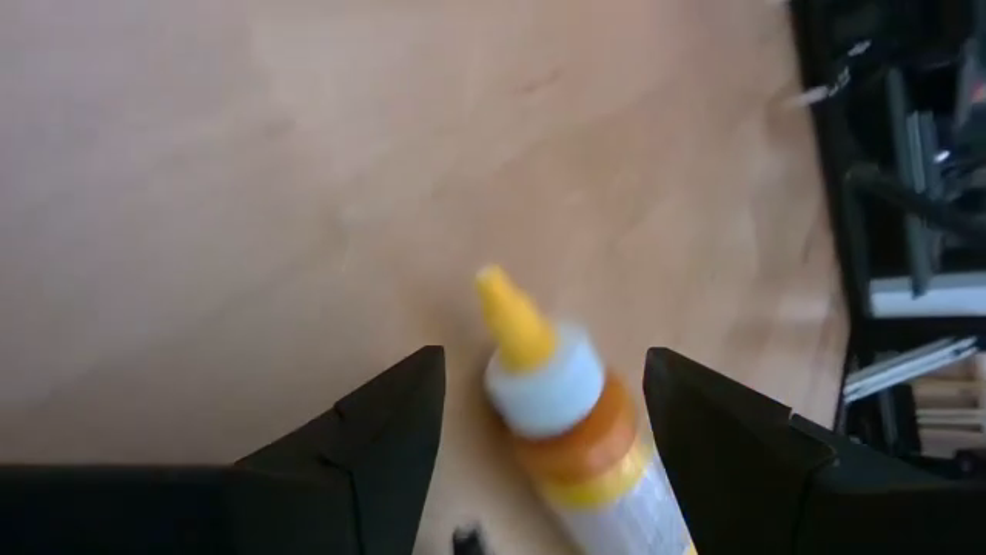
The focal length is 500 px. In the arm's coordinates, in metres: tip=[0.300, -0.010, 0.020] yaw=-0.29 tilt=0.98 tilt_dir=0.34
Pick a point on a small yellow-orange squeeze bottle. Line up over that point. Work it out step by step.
Small yellow-orange squeeze bottle: pixel (573, 424)
Spot straight below the gripper: (500, 369)
Gap right in the picture ≈ 0.017 m
Gap up in the picture ≈ -0.014 m
Picture right, in the arm's axes = (cos(yaw), sin(yaw)) = (cos(-0.29), sin(-0.29)) = (0.958, -0.286)
Picture up, in the arm's axes = (-sin(yaw), cos(yaw)) = (0.286, 0.958)
Move = gap right · picture right + gap up · picture up = 0.017 · (0.958, -0.286) + (-0.014) · (0.286, 0.958) = (0.012, -0.018) m
Goal = tip + move = (0.300, -0.010) + (0.012, -0.018) = (0.312, -0.028) m
Distance to move = √(0.012² + (-0.018)²) = 0.022 m
Lined up already (within 0.02 m)? 0.022 ≥ 0.02, so no
